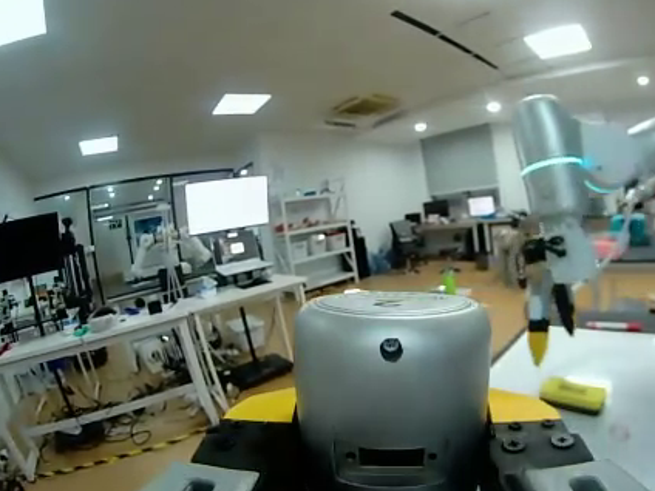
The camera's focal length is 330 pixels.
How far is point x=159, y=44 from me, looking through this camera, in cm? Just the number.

200.3

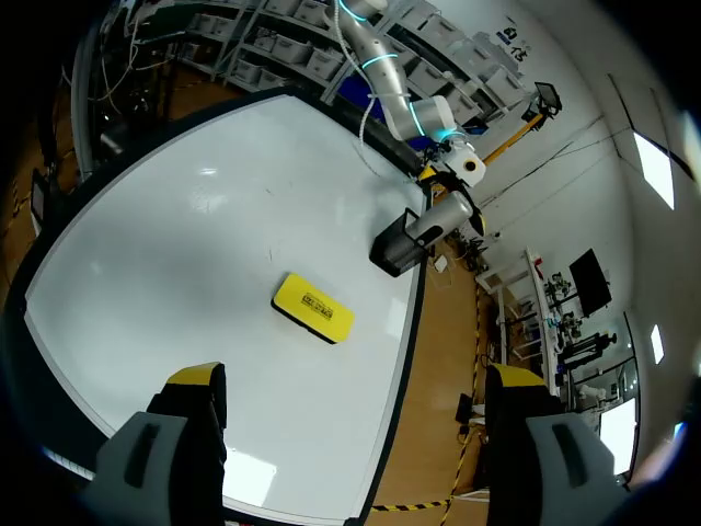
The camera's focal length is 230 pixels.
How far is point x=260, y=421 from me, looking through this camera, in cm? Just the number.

20.9

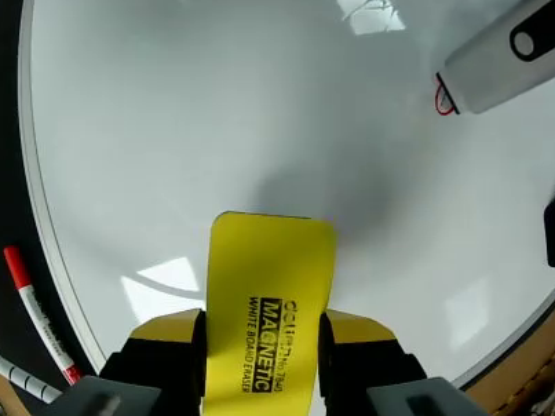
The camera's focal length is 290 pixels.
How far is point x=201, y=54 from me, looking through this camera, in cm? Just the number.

18.2

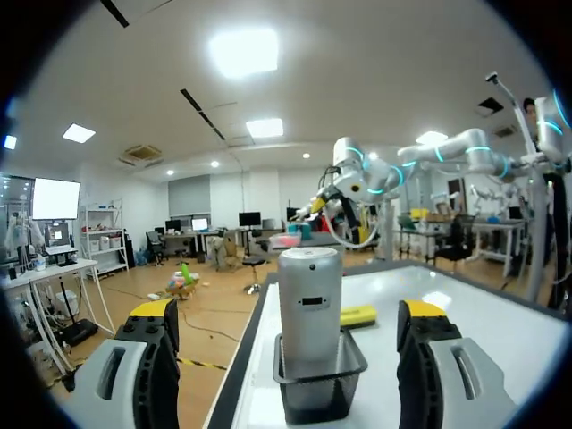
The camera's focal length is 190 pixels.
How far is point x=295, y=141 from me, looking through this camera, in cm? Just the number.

381.6

